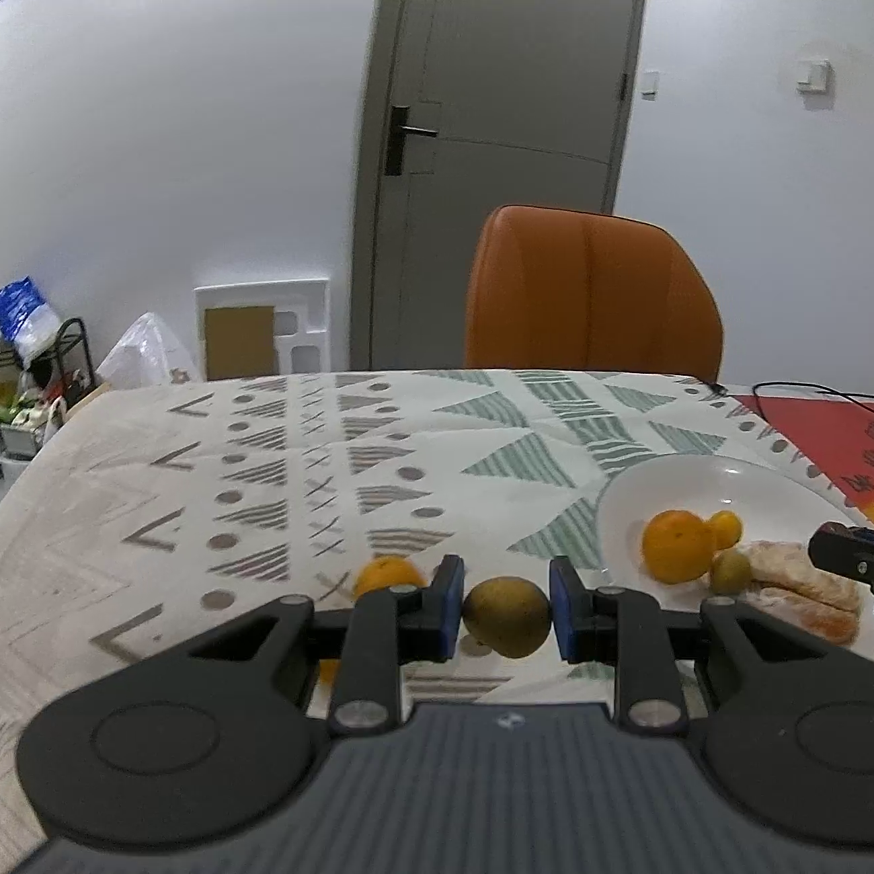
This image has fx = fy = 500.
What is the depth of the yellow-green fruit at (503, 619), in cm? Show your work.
Actual span: about 2.1 cm
Endpoints: (481, 642), (537, 586)
Apparent span = sqrt((537 - 481)^2 + (642 - 586)^2) = 79 px
Depth = focal length * actual span / apparent span = 500 * 2.1 / 79 = 13.3 cm
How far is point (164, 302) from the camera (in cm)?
132.4
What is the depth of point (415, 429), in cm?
38.6
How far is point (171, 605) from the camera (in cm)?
20.4
